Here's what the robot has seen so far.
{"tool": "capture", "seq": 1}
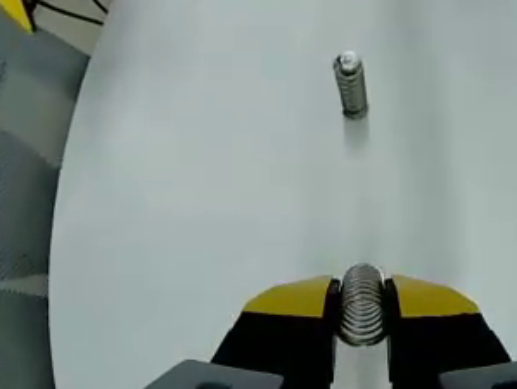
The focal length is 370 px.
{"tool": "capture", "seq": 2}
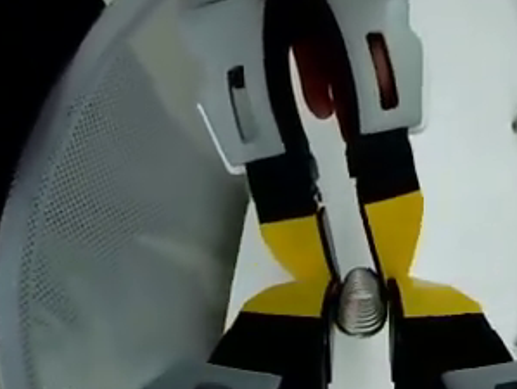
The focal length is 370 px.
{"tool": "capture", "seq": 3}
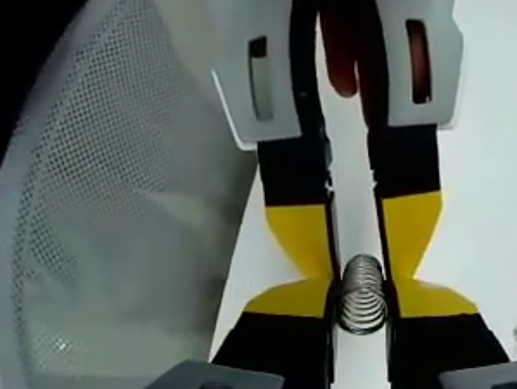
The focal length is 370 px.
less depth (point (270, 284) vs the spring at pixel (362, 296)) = spring at pixel (362, 296)
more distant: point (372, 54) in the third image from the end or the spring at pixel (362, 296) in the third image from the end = point (372, 54) in the third image from the end
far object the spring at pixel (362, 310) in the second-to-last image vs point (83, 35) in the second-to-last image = point (83, 35) in the second-to-last image
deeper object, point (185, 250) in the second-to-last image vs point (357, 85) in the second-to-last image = point (185, 250) in the second-to-last image
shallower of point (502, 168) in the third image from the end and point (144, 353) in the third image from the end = point (502, 168) in the third image from the end
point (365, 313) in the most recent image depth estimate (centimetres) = 11.3
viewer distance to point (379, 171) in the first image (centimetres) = 20.9
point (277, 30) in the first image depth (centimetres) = 25.6
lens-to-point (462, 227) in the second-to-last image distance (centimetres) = 27.6
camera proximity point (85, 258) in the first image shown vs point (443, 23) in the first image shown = point (443, 23) in the first image shown
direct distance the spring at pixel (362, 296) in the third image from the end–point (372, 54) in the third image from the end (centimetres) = 17.9
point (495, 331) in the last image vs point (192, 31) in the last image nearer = point (495, 331) in the last image
